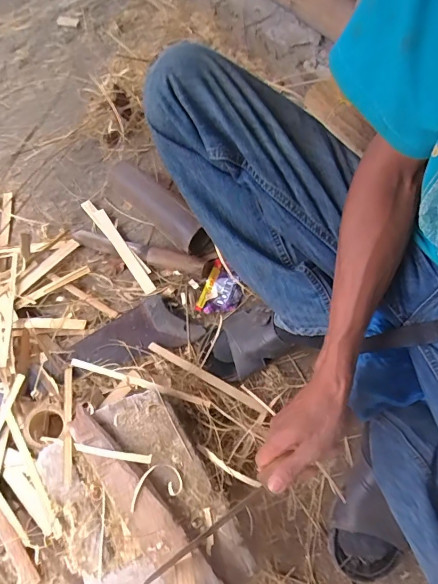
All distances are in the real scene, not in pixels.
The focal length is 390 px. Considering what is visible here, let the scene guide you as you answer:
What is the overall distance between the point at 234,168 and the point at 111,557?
1.663 feet

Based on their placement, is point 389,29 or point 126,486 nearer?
point 389,29

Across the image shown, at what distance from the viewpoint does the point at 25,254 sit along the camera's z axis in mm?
743

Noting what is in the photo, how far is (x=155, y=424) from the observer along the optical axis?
21.91 inches

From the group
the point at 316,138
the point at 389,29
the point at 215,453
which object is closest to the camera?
the point at 389,29

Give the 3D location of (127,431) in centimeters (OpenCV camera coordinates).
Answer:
(-12.9, 19.7, 55.6)

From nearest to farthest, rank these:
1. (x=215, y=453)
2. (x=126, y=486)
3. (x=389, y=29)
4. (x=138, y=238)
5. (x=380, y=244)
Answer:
1. (x=389, y=29)
2. (x=380, y=244)
3. (x=126, y=486)
4. (x=215, y=453)
5. (x=138, y=238)

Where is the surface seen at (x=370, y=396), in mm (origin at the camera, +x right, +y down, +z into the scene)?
(193, 134, 502)

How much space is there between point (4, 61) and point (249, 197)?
0.923m

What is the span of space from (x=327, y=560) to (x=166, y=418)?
0.306m

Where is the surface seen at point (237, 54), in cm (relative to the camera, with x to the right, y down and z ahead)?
(4.6, -59.8, 98.9)

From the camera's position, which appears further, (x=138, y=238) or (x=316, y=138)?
(x=138, y=238)

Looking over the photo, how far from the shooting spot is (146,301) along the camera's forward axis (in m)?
0.711

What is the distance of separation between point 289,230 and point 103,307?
40.5 cm

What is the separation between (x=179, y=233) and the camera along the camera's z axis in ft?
2.397

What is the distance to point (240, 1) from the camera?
0.941 meters

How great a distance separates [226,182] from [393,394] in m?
0.342

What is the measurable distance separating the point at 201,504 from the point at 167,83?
0.506 meters

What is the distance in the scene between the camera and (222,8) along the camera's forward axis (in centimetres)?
97.3

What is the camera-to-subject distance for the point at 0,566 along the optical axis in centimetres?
57.3

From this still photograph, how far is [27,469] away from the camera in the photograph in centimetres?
61.8

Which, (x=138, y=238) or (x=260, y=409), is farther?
(x=138, y=238)

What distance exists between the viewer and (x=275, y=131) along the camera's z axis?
439 mm
